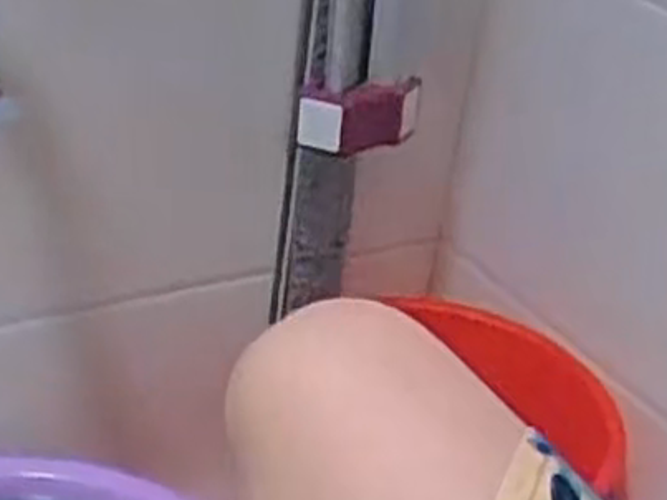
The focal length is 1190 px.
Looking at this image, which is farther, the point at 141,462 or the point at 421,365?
the point at 141,462

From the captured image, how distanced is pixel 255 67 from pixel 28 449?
1.247 feet

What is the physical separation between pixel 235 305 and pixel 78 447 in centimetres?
18.7

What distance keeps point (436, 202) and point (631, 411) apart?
267 millimetres

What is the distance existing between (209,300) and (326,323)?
49.0 cm

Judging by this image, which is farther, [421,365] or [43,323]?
[43,323]

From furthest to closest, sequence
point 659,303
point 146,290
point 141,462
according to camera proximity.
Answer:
point 141,462, point 146,290, point 659,303

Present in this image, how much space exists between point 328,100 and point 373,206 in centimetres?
24.0

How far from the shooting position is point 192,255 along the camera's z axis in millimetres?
988

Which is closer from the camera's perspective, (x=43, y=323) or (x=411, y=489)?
(x=411, y=489)

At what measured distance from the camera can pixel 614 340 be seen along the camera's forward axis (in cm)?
93.0

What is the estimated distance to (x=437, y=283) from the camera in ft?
3.80

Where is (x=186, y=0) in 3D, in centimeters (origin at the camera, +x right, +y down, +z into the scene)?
(-11.0, -18.6, 90.3)

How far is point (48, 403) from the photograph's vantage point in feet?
3.30

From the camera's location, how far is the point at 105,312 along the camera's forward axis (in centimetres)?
97.9

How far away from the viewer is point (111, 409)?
1.04m

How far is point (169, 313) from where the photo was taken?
1.02m

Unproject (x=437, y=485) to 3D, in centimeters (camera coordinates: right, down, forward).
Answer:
(4.5, 10.1, 50.9)

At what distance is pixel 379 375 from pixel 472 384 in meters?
0.04

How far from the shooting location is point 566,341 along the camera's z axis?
958mm

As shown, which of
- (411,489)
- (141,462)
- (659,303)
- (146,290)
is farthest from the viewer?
(141,462)

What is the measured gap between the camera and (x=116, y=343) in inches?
39.57

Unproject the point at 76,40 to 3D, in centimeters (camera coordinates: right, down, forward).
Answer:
(-19.4, -15.8, 91.0)
